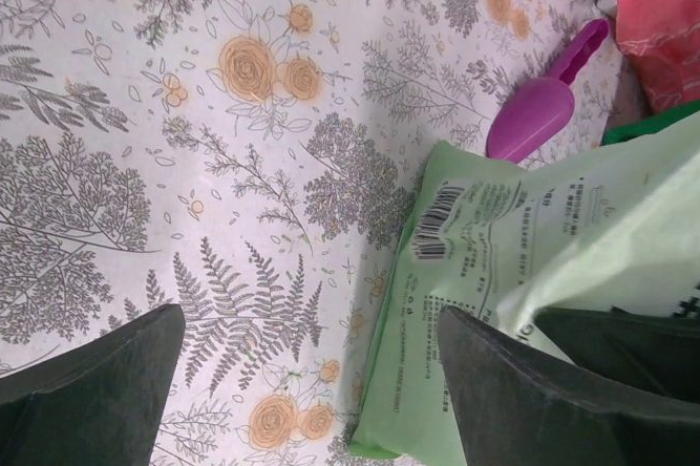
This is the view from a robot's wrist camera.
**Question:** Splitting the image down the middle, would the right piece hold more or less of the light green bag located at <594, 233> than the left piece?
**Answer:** more

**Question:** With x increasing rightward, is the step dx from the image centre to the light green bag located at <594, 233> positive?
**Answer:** yes

